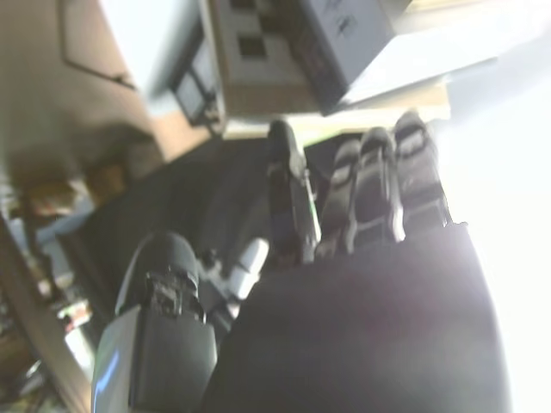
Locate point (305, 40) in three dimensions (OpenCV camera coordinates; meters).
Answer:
(0.005, -0.089, 0.140)

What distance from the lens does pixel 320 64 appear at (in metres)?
0.139

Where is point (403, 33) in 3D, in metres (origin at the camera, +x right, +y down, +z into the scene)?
(0.040, -0.069, 0.105)

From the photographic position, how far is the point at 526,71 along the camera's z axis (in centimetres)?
34.6

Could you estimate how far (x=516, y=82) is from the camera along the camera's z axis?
360 millimetres

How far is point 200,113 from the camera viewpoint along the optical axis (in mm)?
528

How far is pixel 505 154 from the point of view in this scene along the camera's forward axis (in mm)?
414

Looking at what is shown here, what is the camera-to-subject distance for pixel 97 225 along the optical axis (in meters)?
1.047

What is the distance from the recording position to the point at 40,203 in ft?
6.737

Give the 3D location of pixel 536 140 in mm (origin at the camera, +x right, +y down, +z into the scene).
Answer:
(322, -105, 371)

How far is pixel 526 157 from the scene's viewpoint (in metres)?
0.393

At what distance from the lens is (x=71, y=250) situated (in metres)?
0.990
